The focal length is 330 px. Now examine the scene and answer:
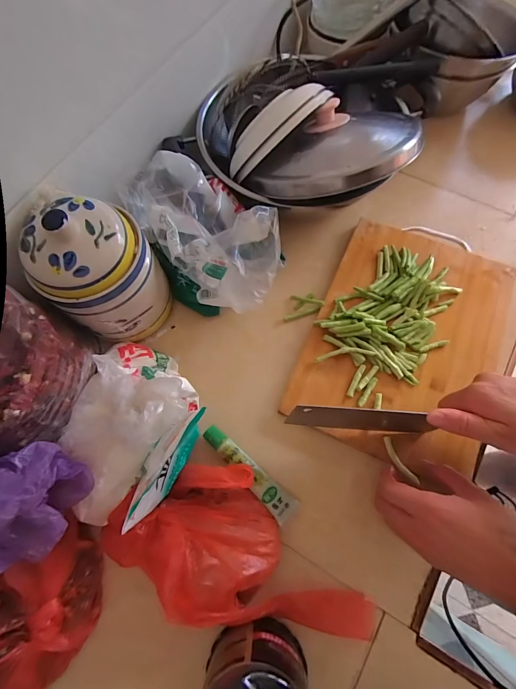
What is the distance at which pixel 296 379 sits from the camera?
1.413 feet

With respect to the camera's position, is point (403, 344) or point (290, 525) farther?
point (403, 344)

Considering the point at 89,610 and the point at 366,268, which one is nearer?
the point at 89,610

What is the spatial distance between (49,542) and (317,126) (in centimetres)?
57.0

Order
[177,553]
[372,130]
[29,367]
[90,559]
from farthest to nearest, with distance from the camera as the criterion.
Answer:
1. [372,130]
2. [90,559]
3. [177,553]
4. [29,367]

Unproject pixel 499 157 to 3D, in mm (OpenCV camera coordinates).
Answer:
(430, -333, 591)

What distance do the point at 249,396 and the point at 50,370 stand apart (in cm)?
22.8

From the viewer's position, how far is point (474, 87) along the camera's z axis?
0.545 meters

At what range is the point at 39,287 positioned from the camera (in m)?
0.341

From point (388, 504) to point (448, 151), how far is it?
59.3cm

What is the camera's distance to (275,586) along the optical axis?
13.96 inches

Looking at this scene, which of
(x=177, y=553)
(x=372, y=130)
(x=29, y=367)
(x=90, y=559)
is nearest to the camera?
(x=29, y=367)

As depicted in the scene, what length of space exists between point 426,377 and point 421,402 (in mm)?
39

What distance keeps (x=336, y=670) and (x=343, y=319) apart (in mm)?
391

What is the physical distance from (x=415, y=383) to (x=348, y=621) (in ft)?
0.907

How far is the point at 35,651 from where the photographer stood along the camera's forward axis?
0.316 meters

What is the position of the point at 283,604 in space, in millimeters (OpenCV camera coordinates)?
(27, 275, 350)

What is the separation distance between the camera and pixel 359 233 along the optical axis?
0.512 metres

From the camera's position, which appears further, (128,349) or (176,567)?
(128,349)

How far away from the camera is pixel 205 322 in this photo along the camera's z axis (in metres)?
0.481

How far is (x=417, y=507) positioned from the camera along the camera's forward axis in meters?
0.315

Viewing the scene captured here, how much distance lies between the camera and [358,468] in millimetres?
407

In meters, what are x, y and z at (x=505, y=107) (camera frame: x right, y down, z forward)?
(0.467, -0.446, 0.623)
